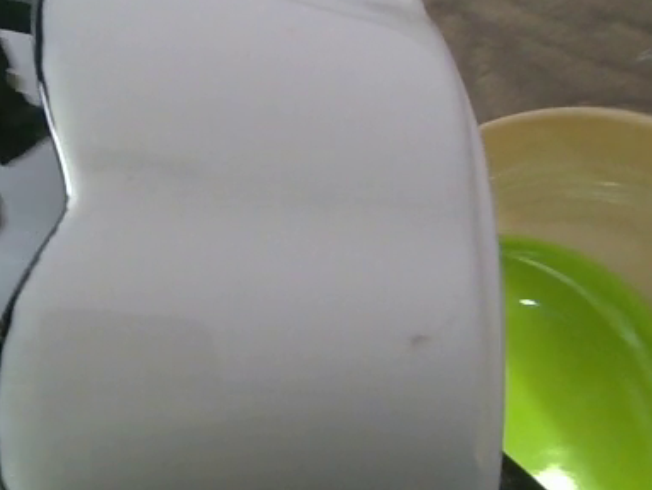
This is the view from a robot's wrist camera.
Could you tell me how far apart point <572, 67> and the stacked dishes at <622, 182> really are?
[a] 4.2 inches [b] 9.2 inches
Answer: [a]
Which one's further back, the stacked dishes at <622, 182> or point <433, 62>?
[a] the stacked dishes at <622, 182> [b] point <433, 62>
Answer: [a]
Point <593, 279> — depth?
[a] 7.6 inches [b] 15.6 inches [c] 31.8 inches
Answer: [a]
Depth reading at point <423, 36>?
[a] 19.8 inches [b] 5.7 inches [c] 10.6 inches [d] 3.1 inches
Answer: [d]
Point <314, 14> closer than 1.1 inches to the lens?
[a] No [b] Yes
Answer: [a]
